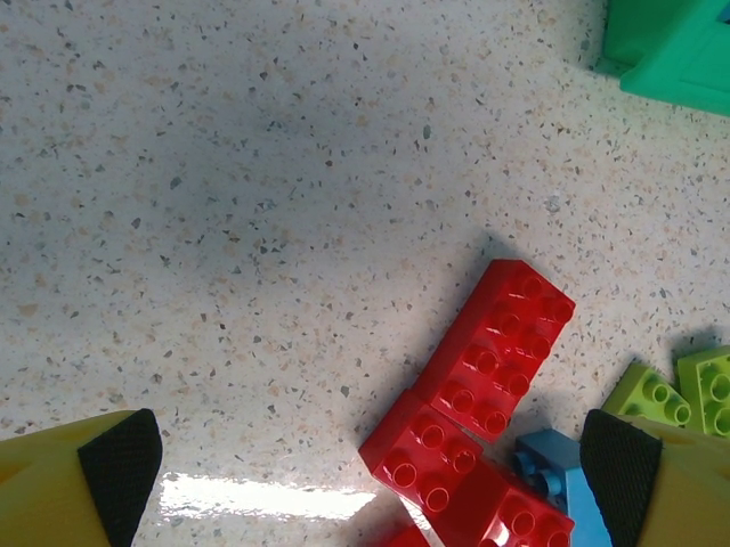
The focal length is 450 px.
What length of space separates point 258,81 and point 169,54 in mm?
30

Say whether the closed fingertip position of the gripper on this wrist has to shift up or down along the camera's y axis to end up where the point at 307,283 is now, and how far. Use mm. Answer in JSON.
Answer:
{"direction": "up", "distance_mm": 30}

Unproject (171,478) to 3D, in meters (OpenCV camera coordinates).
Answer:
(-0.068, 0.072, 0.154)

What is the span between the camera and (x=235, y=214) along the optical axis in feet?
0.514

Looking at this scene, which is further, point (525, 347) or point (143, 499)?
point (525, 347)

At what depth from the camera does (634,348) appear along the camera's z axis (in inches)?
7.99

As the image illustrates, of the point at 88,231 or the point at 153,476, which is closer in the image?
the point at 153,476

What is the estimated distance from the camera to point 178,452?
154 millimetres

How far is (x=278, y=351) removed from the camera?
162mm

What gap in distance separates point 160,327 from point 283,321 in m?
0.042

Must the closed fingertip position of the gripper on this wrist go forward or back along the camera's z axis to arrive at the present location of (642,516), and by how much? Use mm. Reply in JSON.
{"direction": "back", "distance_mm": 19}

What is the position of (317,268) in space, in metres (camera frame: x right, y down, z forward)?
(-0.017, -0.002, 0.165)

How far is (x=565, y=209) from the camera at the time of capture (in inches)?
7.52

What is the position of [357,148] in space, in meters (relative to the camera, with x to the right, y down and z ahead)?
(-0.003, -0.047, 0.167)

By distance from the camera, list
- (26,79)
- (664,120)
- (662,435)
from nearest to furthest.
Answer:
(662,435), (26,79), (664,120)

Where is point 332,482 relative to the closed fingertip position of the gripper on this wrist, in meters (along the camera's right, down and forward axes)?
(-0.014, 0.046, 0.076)

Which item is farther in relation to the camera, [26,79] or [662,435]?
[26,79]

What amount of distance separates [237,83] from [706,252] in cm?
22.4

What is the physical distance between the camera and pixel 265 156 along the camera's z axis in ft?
0.520

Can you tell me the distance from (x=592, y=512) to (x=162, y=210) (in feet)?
0.617

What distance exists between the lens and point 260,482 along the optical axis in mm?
162

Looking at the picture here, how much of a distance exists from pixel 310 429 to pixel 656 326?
0.542 ft

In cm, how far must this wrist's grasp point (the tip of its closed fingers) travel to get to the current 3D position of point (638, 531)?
5.0

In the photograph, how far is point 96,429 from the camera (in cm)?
8.0

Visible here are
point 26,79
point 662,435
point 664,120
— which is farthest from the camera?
point 664,120

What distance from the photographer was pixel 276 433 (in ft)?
0.534

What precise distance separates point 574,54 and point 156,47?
0.167 meters
